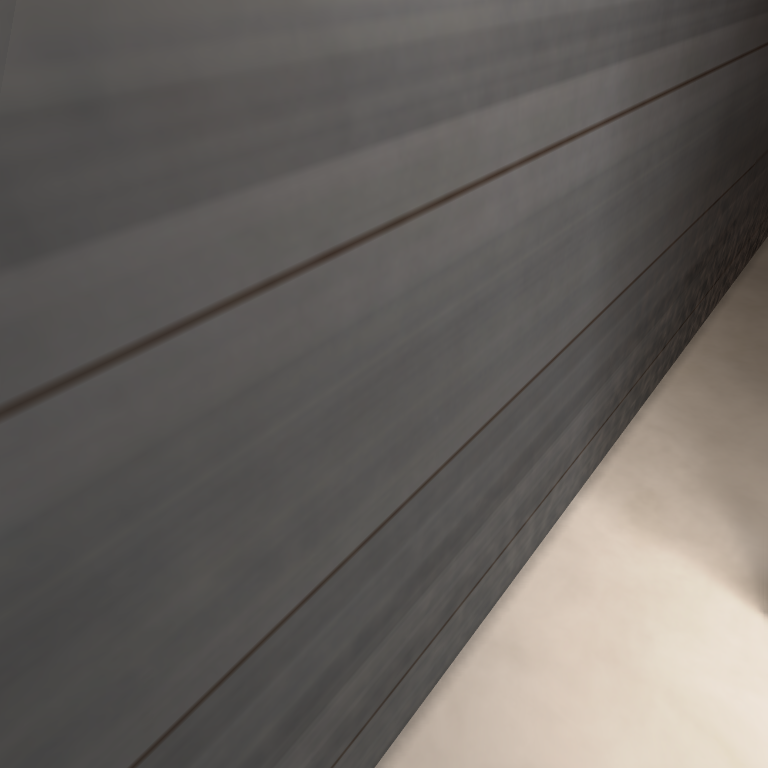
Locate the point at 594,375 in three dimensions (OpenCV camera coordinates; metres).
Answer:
(0.711, -0.029, 1.630)

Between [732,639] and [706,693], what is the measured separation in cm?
19.4

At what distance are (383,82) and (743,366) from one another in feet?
8.194

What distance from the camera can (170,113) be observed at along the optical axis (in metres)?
0.472

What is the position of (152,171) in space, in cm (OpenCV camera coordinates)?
(-22.8, -20.9, 47.5)

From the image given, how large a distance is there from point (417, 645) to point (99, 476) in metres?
1.001

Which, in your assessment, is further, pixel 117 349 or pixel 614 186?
pixel 614 186

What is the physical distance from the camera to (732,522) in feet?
5.559

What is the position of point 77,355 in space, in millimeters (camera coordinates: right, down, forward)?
(-302, -28, 475)

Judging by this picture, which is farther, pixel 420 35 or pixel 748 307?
pixel 748 307

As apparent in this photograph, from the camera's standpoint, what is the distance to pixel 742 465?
6.196ft

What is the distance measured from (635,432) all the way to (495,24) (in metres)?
1.823

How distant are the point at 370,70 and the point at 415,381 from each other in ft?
1.611

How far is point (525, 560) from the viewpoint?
1.679 metres

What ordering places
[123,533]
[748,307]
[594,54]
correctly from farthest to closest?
[748,307], [594,54], [123,533]

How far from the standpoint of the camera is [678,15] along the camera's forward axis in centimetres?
126.4

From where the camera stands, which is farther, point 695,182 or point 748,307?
point 748,307

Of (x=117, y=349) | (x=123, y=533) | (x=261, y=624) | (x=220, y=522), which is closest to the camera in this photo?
(x=117, y=349)

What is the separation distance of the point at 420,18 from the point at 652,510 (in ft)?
5.774

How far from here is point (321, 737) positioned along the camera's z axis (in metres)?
1.031

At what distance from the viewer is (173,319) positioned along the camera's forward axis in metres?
0.534

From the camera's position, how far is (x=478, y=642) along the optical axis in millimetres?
1496

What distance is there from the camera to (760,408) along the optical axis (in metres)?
2.125
